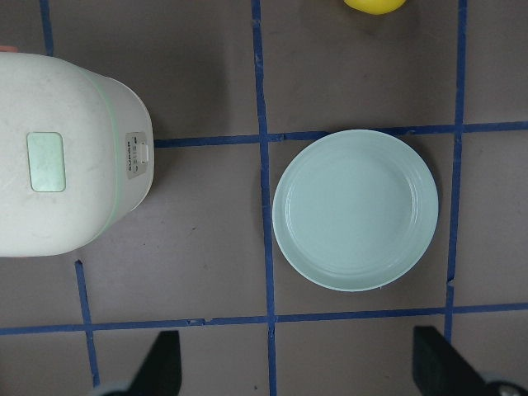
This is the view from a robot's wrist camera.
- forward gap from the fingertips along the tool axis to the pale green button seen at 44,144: 0.13 m
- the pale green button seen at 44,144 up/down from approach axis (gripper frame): 0.09 m up
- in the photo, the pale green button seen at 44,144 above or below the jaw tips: above
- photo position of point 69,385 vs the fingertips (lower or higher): lower
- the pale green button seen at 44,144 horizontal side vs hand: left
